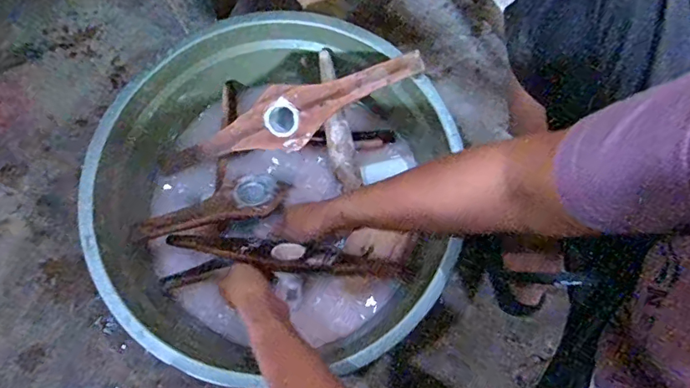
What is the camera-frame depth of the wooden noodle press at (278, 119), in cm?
60.9
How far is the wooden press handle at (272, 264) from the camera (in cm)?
58.8
